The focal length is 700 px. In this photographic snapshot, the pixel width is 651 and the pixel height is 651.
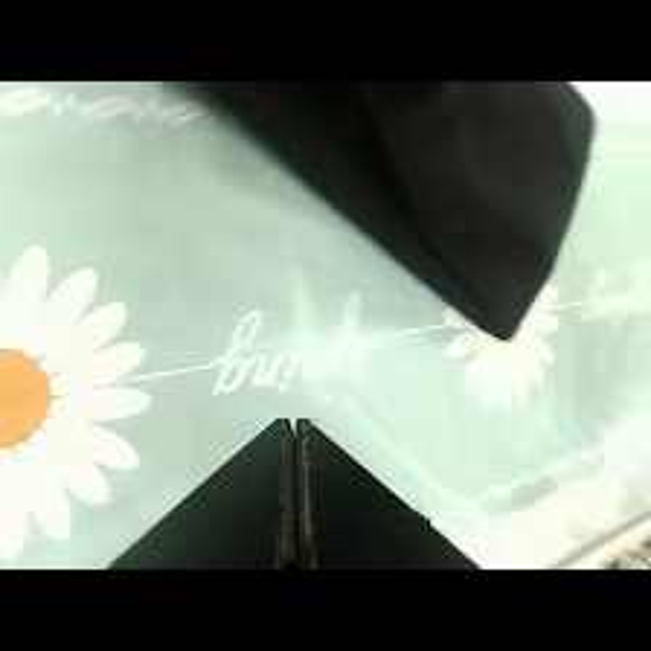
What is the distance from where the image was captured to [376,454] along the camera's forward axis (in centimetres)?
38.1

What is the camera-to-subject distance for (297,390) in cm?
34.7

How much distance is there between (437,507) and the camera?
0.413 m

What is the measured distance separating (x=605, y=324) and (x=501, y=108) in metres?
0.188

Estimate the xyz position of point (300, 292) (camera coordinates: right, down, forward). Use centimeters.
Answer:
(-0.1, -2.2, 34.6)

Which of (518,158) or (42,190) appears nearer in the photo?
(42,190)

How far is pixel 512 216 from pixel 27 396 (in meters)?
0.314

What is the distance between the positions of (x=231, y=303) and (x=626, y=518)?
398mm

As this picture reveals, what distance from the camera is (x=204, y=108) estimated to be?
12.30 inches

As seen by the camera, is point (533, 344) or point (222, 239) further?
point (533, 344)

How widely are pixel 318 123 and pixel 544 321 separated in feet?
0.729

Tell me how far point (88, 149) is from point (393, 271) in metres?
0.176

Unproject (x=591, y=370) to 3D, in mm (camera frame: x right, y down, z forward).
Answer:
(211, 25, 511)

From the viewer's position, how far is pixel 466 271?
0.419m

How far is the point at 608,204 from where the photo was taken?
519mm

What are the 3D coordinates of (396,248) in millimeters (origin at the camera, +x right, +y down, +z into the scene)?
(52, -49, 386)

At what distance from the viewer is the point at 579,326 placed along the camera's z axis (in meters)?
0.500

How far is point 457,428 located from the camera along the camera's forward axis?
1.384 ft

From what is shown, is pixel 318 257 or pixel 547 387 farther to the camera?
pixel 547 387

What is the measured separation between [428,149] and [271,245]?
12.4 cm

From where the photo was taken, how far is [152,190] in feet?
0.977
